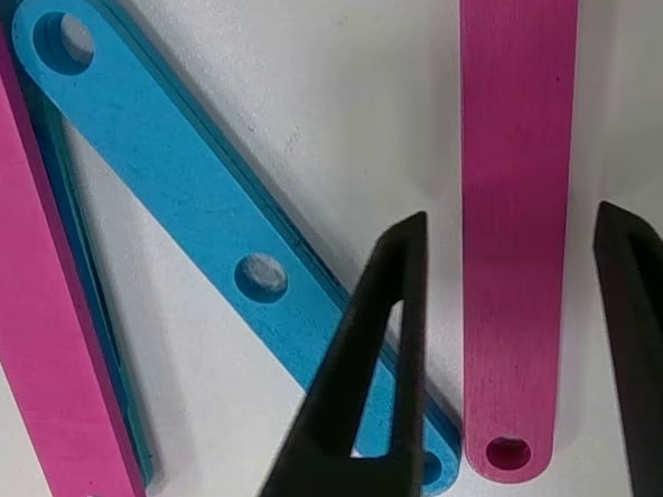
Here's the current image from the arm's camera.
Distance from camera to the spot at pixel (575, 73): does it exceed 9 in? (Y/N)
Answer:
N.
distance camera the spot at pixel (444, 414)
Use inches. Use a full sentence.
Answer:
Relative to the camera, the spot at pixel (444, 414) sits at a depth of 5.8 in.
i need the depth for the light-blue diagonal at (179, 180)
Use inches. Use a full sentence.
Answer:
The depth of the light-blue diagonal at (179, 180) is 5.2 in.
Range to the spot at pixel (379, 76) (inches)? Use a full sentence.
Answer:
The spot at pixel (379, 76) sits 4.9 in from the camera.
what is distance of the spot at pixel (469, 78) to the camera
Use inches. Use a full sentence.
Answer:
The camera sees the spot at pixel (469, 78) at a depth of 4.4 in.
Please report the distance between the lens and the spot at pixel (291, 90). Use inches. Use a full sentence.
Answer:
The range from the camera to the spot at pixel (291, 90) is 5.1 in.
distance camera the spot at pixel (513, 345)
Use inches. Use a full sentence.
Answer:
The spot at pixel (513, 345) has a depth from the camera of 5.1 in.
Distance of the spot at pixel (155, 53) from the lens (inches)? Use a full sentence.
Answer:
Looking through the camera, the spot at pixel (155, 53) is about 5.1 in away.
